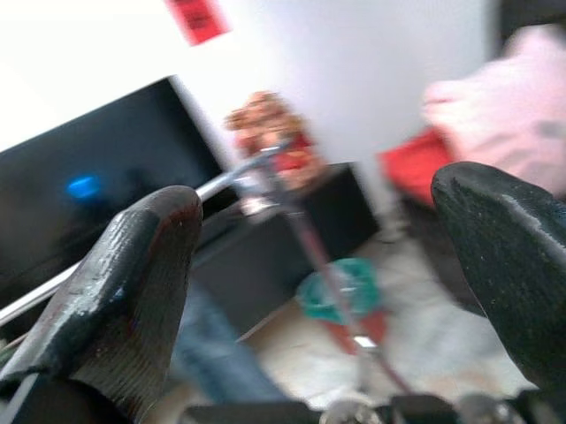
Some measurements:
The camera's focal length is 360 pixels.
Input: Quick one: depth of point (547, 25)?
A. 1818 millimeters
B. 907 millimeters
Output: B
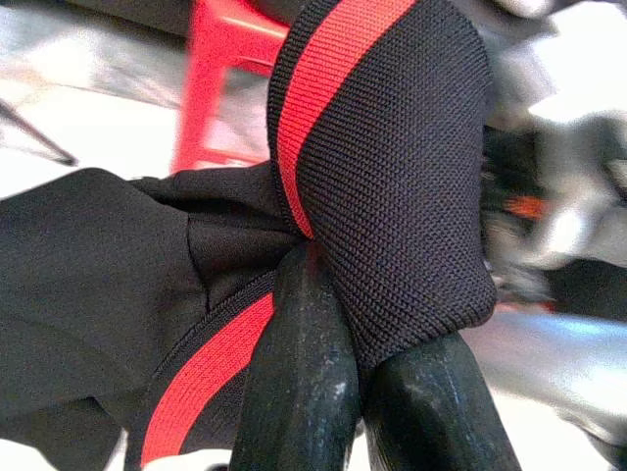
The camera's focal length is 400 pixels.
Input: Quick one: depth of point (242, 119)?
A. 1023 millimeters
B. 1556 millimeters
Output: A
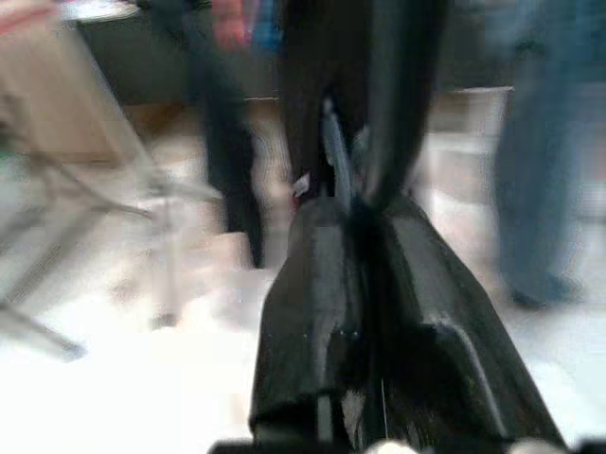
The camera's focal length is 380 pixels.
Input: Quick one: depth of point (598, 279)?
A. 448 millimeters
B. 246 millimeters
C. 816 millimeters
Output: C
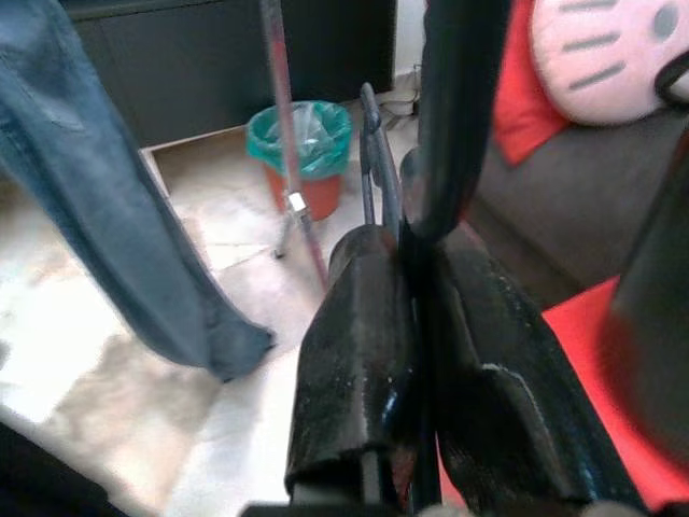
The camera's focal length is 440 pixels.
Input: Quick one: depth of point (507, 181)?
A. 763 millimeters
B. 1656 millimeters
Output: A
